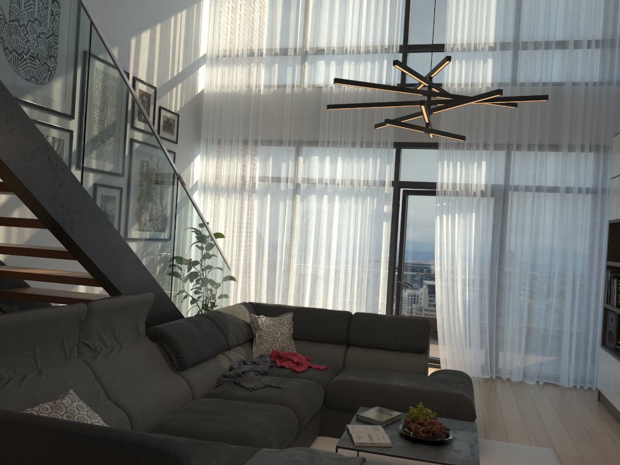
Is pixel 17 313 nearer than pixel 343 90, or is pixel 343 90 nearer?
pixel 17 313

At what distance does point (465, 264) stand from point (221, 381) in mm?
3169

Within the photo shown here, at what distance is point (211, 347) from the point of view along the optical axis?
380 cm

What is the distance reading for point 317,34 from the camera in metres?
6.54

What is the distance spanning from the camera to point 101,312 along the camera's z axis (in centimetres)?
298

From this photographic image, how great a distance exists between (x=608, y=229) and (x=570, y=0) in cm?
237

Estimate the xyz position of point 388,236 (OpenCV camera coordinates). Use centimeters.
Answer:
(86, 5, 616)

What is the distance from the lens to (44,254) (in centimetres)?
330

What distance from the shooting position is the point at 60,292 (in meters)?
4.06

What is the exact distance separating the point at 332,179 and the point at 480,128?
5.46 feet

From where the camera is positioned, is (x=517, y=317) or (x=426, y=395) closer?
(x=426, y=395)

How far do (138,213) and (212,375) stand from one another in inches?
45.6

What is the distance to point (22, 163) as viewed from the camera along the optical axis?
2.59 m

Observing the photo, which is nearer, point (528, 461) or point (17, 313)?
point (17, 313)

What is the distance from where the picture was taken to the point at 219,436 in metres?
2.73

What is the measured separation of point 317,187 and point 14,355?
4266 millimetres

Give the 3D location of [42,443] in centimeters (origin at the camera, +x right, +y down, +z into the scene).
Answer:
(-96, 76, 203)

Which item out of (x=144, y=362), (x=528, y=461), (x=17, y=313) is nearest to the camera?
(x=17, y=313)

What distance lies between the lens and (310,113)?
21.4ft

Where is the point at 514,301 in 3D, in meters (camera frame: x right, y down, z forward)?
(2.11, 0.71, 5.78)

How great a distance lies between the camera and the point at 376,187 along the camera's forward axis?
249 inches

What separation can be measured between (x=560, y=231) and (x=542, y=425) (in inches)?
83.4

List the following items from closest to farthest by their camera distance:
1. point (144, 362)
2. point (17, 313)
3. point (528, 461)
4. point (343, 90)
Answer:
point (17, 313) < point (144, 362) < point (528, 461) < point (343, 90)
